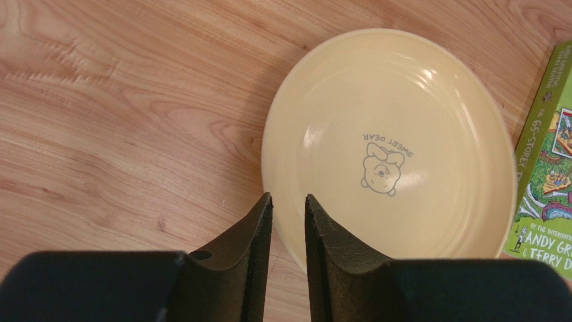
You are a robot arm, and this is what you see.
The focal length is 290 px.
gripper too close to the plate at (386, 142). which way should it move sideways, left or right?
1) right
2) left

2) left

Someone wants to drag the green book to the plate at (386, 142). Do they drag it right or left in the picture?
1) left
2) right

1) left

